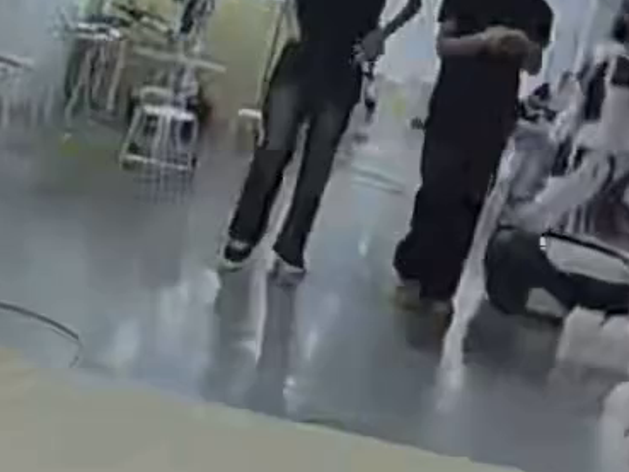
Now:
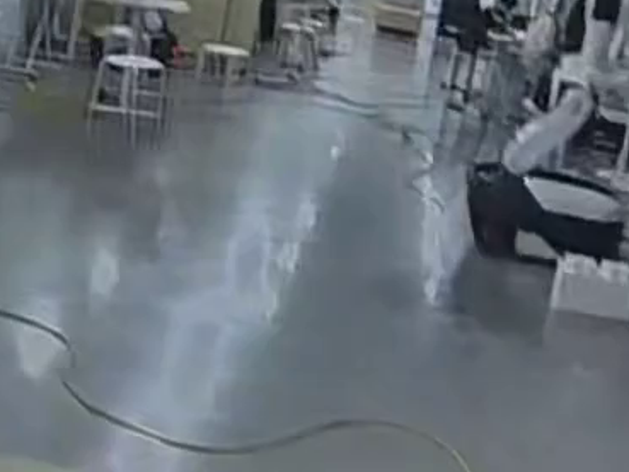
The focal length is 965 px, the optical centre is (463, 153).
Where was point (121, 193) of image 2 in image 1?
[146, 233]
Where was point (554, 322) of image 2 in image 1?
[559, 372]
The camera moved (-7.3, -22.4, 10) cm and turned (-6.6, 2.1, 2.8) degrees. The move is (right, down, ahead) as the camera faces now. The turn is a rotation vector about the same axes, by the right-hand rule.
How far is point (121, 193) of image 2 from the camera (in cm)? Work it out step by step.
In image 1: (146, 233)
Lens distortion: too large to triangulate
Estimated depth ≈ 414.1 cm
